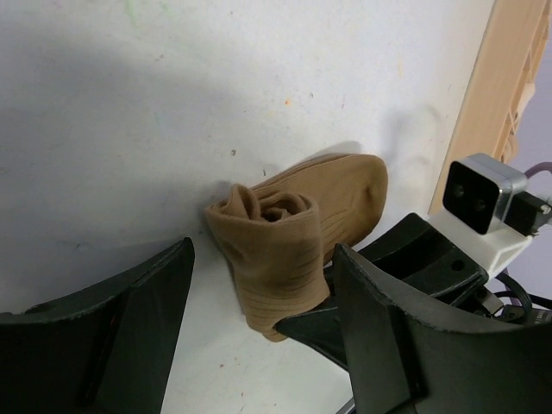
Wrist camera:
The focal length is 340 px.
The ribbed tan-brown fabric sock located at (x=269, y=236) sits 15 centimetres from the camera.
